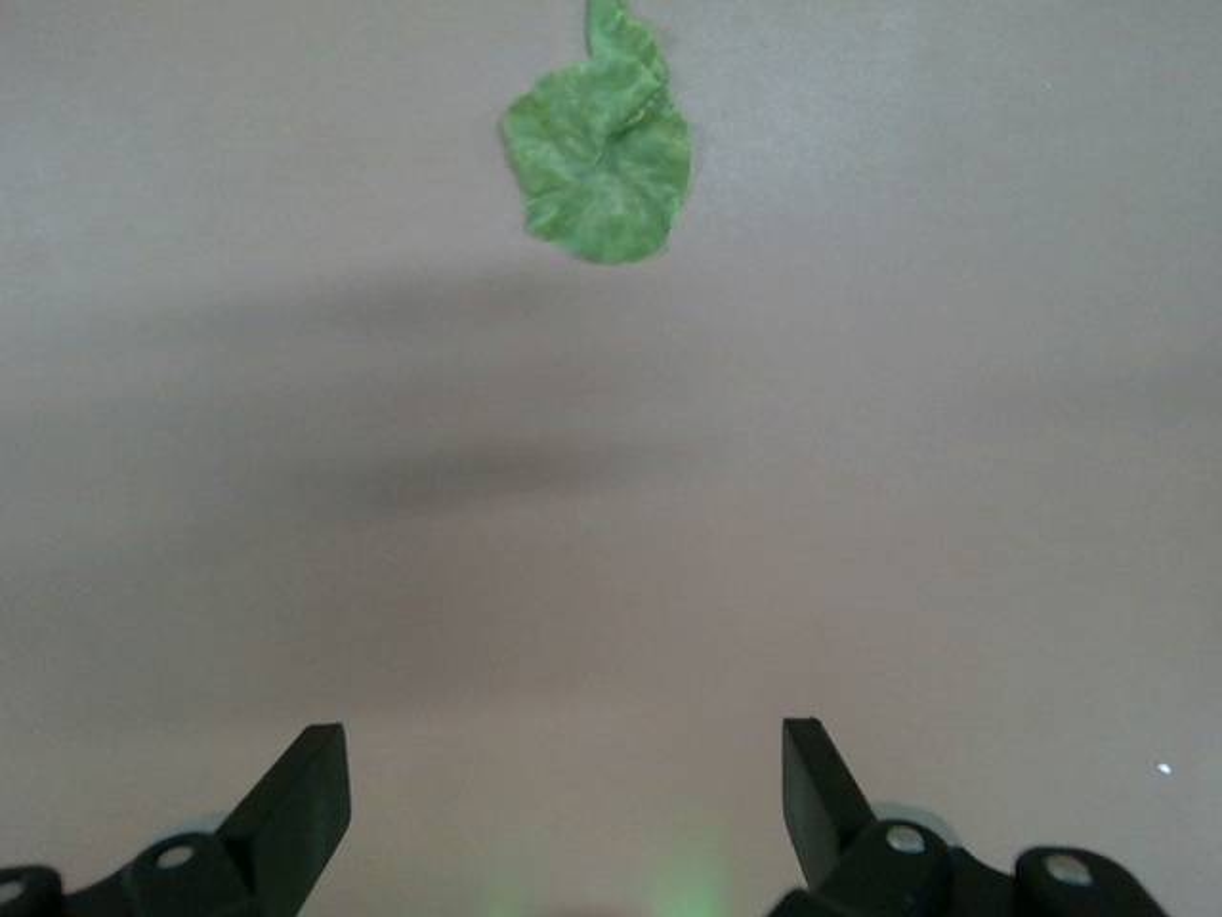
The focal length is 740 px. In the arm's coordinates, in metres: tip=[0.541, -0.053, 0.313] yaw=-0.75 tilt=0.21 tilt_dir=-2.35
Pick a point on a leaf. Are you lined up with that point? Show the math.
Leaf: at (596, 138)
Going straight down, the gripper lands at: (595, 394)
Error right in the image ≈ 0.002 m
Error up in the image ≈ 0.148 m
Image right, in the arm's axes = (cos(yaw), sin(yaw)) = (cos(-0.75), sin(-0.75)) = (0.732, -0.682)
Image up, in the arm's axes = (-sin(yaw), cos(yaw)) = (0.682, 0.732)
Move = error right × image right + error up × image up = 0.002 × (0.732, -0.682) + 0.148 × (0.682, 0.732) = (0.102, 0.107) m
Target = tip + move = (0.541, -0.053) + (0.102, 0.107) = (0.643, 0.054) m
Distance to move = √(0.102² + 0.107²) = 0.148 m
Lined up (within 0.02 m)? 0.148 ≥ 0.02, so no
